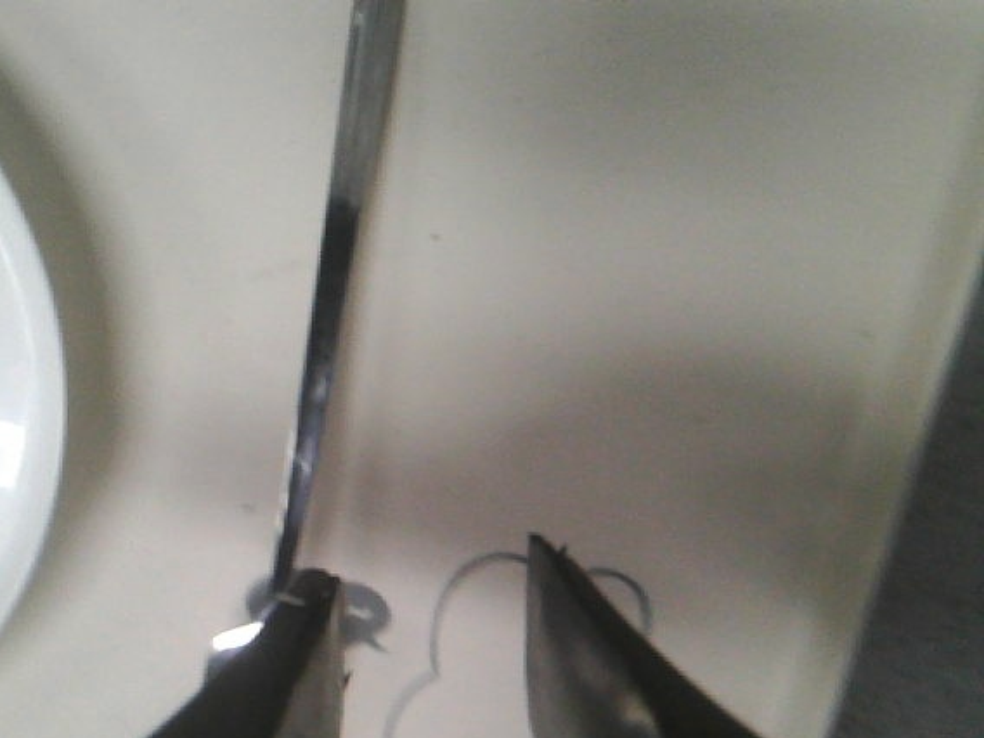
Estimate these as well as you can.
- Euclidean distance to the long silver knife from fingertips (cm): 9.9
